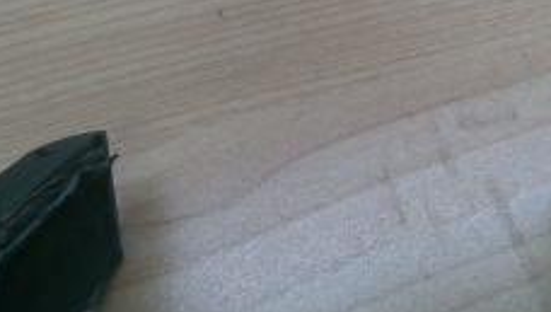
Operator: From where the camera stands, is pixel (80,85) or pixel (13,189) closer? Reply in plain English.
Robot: Pixel (13,189), it seems.
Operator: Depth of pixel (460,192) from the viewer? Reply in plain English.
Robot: Close to 100 millimetres.
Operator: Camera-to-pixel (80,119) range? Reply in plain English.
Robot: I'd say 112 millimetres.
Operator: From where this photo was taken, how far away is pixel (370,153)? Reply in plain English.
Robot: About 104 millimetres from the camera.
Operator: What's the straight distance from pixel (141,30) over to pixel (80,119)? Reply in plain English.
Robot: That's roughly 25 millimetres.
